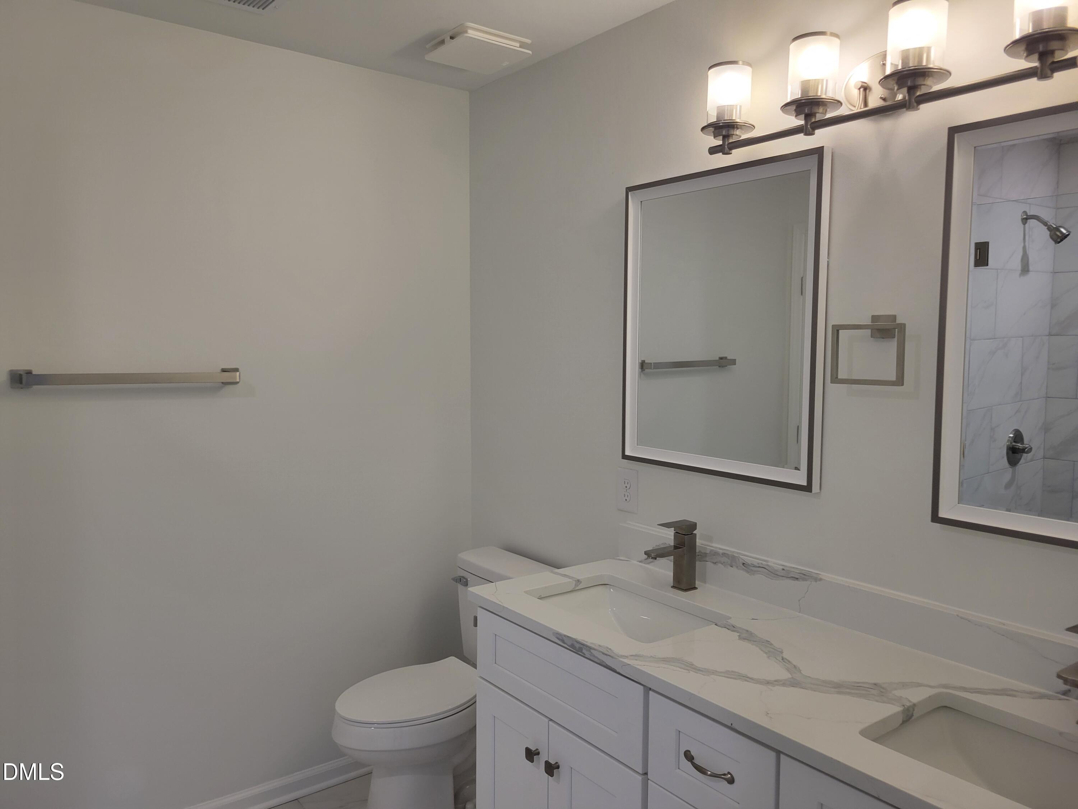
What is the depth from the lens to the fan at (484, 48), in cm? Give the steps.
Opposite edges: (437, 39), (522, 59)
Actual span across the line of sight: about 26.9 cm
Span in pixels = sqrt((522 - 437)^2 + (59 - 39)^2) = 87 px
Focal length: about 810 px
Depth = focal length * actual span / span in pixels = 810 * 26.9 / 87 = 250.4 cm
